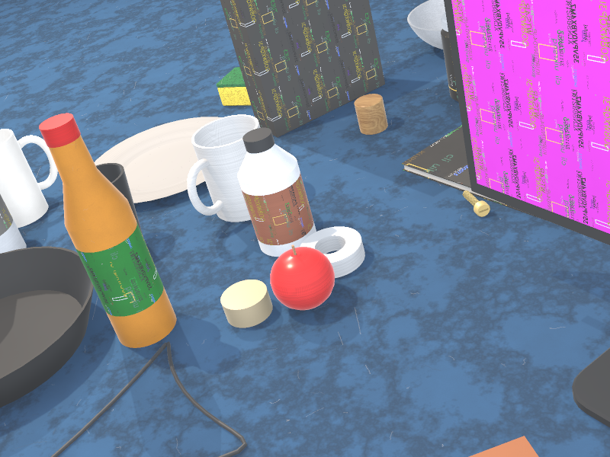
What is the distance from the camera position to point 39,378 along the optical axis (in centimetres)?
75.0

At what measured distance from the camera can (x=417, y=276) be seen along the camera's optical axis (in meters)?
0.761

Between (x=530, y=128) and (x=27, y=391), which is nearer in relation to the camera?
(x=530, y=128)

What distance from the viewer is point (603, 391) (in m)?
0.580

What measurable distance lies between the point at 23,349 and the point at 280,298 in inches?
10.93

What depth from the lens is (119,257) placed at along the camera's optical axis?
2.357ft

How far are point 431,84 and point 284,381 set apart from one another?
0.582 m

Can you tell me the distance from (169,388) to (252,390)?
8.0cm

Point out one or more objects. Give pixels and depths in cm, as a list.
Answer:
- cylinder (370, 114): 101.6 cm

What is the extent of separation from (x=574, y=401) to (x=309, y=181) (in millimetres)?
464

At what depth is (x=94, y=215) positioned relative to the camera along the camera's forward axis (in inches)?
27.42

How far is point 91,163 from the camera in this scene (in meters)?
0.695

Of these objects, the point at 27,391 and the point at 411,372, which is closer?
the point at 411,372

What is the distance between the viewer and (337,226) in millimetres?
833

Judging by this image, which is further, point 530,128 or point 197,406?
point 197,406

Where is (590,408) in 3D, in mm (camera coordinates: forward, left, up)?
(572, -204, -129)

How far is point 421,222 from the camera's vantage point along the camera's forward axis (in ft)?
2.749

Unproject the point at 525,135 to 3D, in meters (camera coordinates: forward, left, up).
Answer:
(0.607, -0.168, 0.070)
